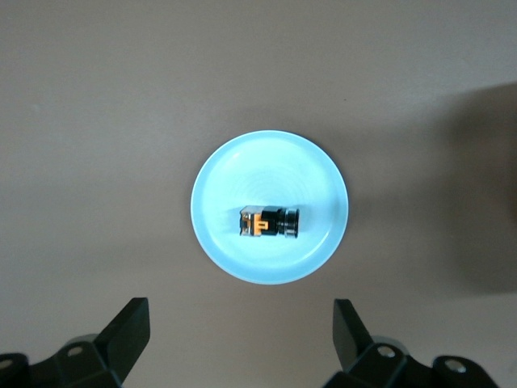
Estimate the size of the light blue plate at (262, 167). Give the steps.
Physical size ≈ 18.6 cm
Edge pixels: (191, 207), (347, 207)
Apparent size = 347 - 191 = 156 px
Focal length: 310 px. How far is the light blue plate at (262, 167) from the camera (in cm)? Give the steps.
Depth = focal length · physical size / apparent size = 310 · 18.6 / 156 = 37.0 cm
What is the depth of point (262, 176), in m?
0.379
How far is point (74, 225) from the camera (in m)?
0.404
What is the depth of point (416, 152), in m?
0.371
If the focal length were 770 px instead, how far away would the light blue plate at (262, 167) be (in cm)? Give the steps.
Depth = focal length · physical size / apparent size = 770 · 18.6 / 156 = 91.8 cm
